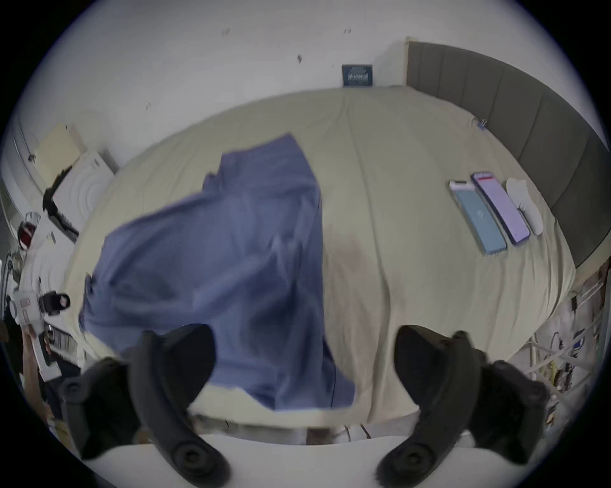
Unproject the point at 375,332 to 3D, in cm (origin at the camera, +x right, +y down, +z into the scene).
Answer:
(7.0, 8.9, 16.0)

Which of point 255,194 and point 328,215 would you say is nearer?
point 328,215

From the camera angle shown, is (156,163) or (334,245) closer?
(334,245)

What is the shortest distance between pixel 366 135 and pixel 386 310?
0.368 metres

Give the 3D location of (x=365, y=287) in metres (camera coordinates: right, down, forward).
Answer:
(0.065, 0.047, 0.187)

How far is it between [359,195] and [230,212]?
206 mm

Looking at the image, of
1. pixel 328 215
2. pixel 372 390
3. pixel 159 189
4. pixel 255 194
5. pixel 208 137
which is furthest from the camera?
pixel 208 137

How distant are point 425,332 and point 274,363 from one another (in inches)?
5.09

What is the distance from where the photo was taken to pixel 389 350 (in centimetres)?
14.7

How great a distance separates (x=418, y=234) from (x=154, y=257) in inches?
17.10

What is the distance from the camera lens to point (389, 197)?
248mm

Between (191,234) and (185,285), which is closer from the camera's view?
(185,285)

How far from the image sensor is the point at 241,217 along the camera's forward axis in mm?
264

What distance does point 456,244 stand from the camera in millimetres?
191

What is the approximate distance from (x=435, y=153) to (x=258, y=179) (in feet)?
1.217

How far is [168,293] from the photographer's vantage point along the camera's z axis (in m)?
0.221

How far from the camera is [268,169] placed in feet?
1.048

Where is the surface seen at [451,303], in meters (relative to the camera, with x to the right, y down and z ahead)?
(0.166, 0.068, 0.156)

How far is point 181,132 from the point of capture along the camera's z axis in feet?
2.700

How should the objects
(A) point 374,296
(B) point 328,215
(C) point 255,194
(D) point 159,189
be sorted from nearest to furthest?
(A) point 374,296
(B) point 328,215
(C) point 255,194
(D) point 159,189

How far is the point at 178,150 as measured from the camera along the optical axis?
0.564 metres

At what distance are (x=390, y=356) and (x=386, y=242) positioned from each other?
134 millimetres

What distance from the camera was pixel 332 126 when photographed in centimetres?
39.5
